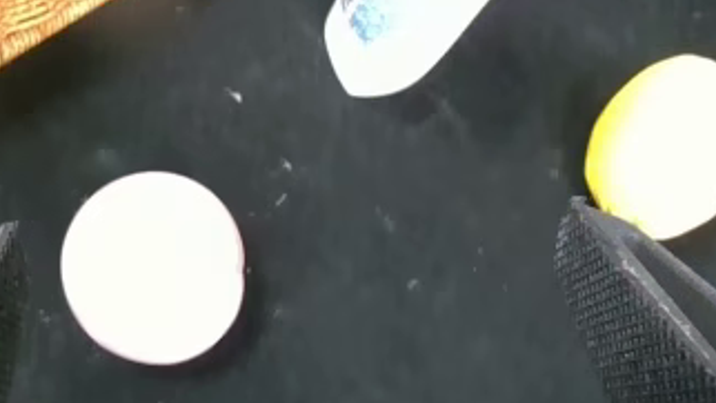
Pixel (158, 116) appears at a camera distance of 30 cm.
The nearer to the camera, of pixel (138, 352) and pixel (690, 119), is pixel (138, 352).
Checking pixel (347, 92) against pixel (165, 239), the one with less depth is pixel (165, 239).
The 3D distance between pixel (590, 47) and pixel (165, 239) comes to 24 cm.
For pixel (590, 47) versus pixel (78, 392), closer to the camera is pixel (78, 392).
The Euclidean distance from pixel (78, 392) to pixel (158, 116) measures 12 cm.
